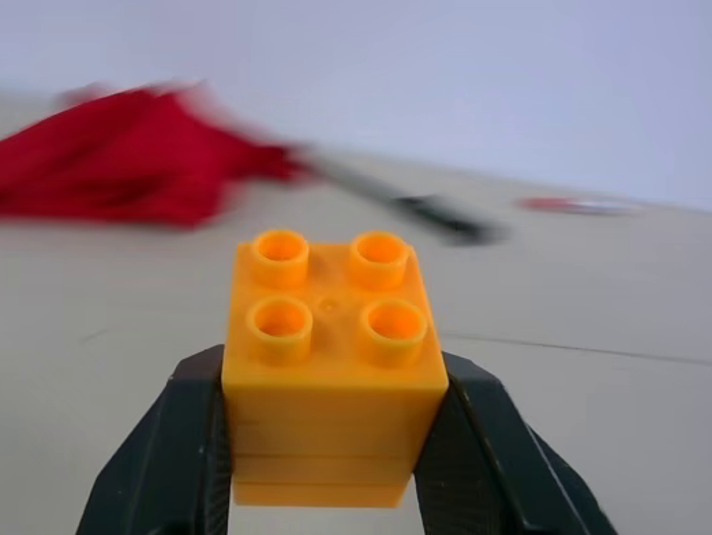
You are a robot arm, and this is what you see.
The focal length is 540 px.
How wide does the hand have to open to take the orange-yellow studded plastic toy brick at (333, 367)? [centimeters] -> 3.1 centimeters
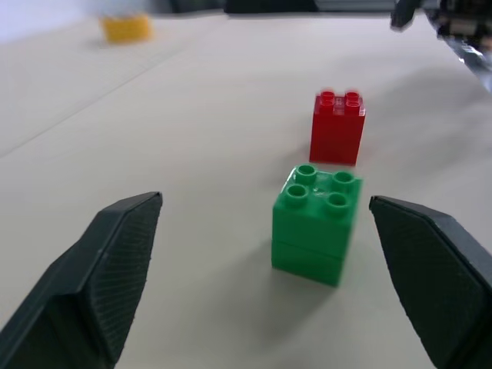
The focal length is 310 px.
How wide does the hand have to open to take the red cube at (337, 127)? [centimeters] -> 3.2 centimeters
